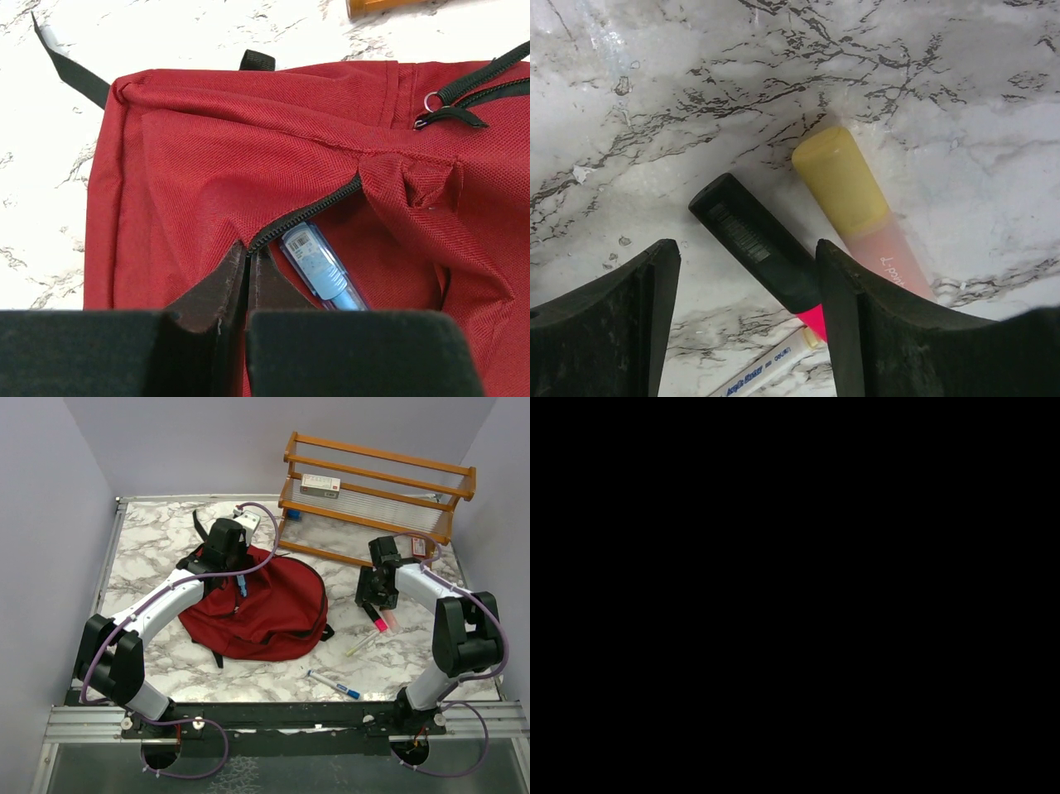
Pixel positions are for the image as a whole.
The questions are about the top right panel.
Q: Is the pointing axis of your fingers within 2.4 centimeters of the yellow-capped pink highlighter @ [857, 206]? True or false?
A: False.
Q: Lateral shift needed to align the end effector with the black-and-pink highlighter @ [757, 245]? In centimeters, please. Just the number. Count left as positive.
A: -0.5
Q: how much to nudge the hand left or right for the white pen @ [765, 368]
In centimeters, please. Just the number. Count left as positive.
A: -0.9
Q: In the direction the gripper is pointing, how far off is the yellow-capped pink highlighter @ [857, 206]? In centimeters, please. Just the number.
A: 0.6
